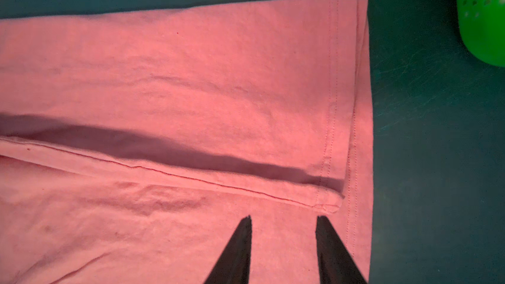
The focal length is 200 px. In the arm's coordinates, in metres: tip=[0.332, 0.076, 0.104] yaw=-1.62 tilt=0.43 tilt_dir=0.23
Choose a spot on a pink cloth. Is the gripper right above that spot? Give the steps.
Pink cloth: at (175, 122)
Spot straight below the gripper: (288, 171)
Gap right in the image ≈ -0.107 m
Gap up in the image ≈ 0.042 m
Image right, in the arm's axes = (cos(yaw), sin(yaw)) = (cos(-1.62), sin(-1.62)) = (-0.049, -0.999)
Image up, in the arm's axes = (-sin(yaw), cos(yaw)) = (0.999, -0.049)
Move = gap right * image right + gap up * image up = -0.107 * (-0.049, -0.999) + 0.042 * (0.999, -0.049) = (0.047, 0.105) m
Target = tip + move = (0.332, 0.076) + (0.047, 0.105) = (0.379, 0.181) m
Distance to move = sqrt(0.047^2 + 0.105^2) = 0.115 m
Lined up (within 0.02 m)? 0.115 >= 0.02, so no
